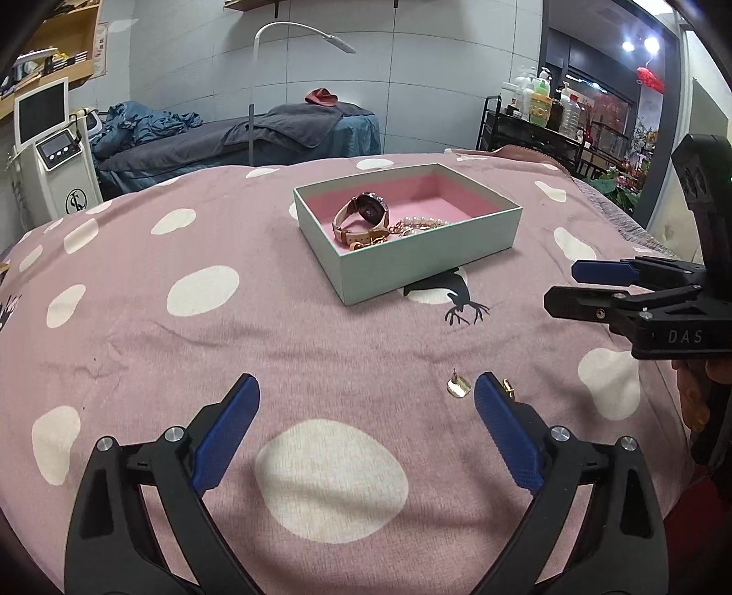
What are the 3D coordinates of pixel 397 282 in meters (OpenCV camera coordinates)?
(0.026, -0.011, 0.227)

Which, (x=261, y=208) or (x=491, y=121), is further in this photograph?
(x=491, y=121)

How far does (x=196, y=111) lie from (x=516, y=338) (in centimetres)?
223.5

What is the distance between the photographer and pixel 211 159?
0.850m

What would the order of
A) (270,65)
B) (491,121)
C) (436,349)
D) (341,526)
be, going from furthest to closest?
1. (270,65)
2. (491,121)
3. (436,349)
4. (341,526)

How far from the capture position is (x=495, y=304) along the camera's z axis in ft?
0.697

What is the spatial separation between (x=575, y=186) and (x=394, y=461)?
62.4 centimetres

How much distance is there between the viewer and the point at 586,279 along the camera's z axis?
0.172 meters

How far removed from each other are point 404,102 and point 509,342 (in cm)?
142.0

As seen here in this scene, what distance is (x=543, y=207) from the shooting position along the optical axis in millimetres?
342

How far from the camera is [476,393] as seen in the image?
10.9cm

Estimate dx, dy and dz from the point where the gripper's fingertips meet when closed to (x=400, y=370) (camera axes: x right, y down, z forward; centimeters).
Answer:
(2.2, 1.2, 3.9)

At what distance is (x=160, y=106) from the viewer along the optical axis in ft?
4.593

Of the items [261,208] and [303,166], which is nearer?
[261,208]

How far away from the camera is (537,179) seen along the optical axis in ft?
1.394

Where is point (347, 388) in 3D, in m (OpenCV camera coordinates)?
(-0.010, 0.054, 0.157)

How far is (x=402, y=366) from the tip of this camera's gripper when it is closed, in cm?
4.8

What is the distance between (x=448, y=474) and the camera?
114 mm

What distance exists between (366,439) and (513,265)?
216 mm

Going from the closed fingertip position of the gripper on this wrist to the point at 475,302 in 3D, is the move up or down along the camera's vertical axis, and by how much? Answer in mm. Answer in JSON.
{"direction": "up", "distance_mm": 29}

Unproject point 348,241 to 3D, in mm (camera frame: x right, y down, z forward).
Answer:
(-17, -53, 276)

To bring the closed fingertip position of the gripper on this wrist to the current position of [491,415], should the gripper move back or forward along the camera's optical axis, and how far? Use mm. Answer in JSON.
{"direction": "back", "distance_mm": 38}

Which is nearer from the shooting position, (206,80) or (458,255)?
(458,255)

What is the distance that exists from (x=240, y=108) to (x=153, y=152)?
712mm

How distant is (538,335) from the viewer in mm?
184

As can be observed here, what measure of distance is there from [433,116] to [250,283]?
1.386 meters

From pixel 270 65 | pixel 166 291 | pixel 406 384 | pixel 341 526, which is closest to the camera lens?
pixel 341 526
